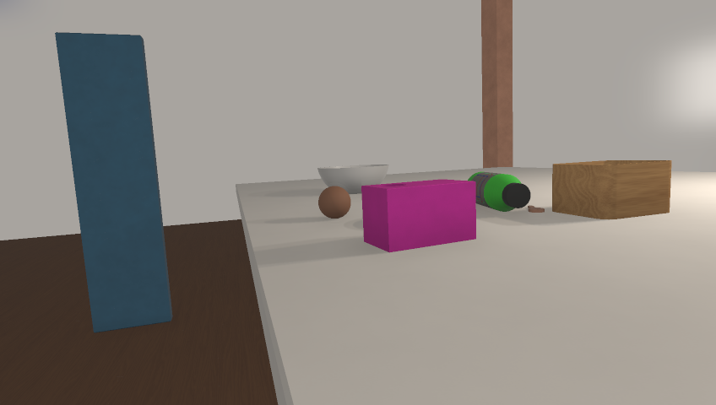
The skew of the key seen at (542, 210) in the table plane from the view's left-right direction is 79°.
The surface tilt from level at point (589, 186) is 90°.
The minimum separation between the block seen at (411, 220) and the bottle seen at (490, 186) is 11 centimeters.
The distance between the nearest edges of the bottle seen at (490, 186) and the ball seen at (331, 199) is 17 centimeters.
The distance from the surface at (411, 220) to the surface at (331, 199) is 19 centimeters.
